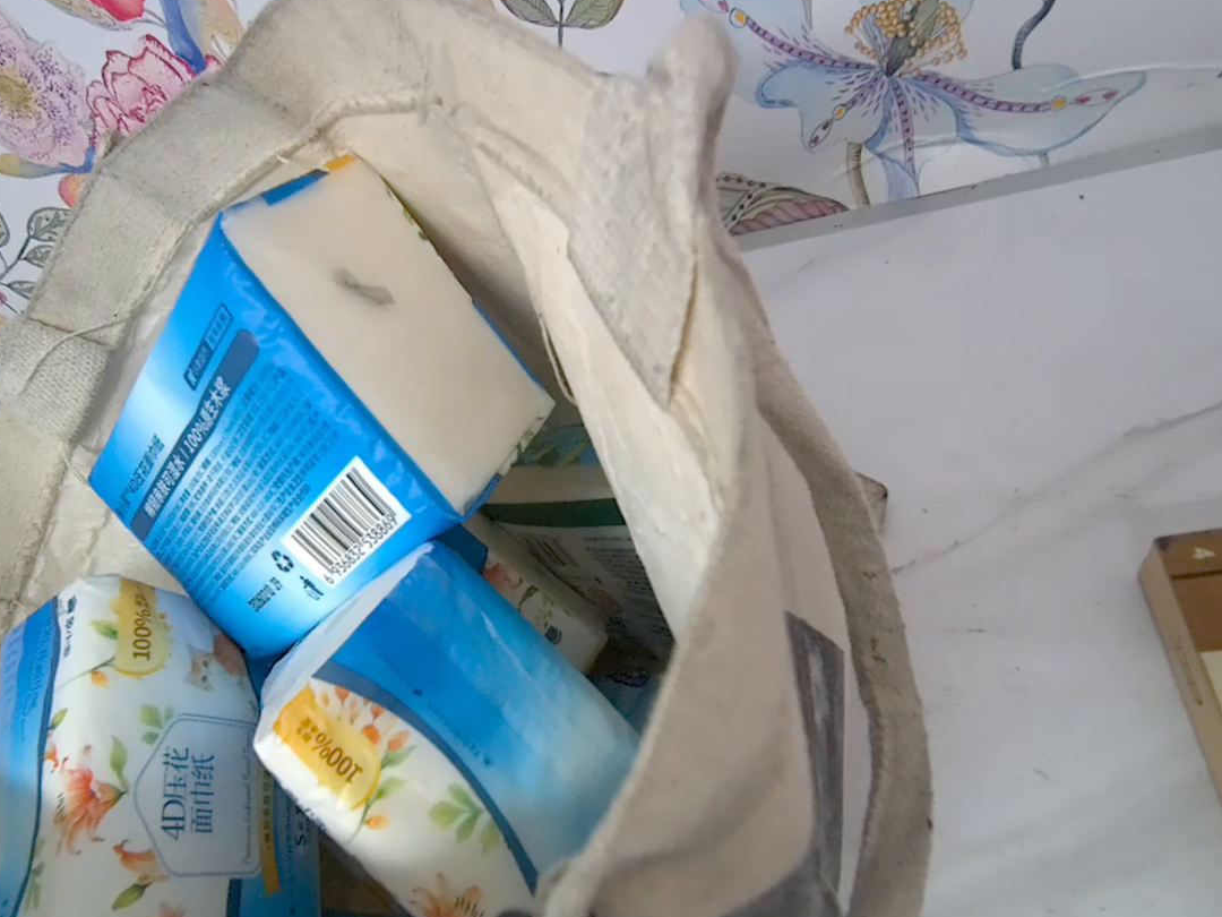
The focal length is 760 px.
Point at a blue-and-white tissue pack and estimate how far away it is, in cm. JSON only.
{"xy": [332, 404], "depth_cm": 18.4}
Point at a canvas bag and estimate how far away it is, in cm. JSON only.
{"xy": [588, 211], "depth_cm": 13.8}
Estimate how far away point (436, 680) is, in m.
0.179
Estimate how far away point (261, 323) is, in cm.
18.4
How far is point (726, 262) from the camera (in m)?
0.119
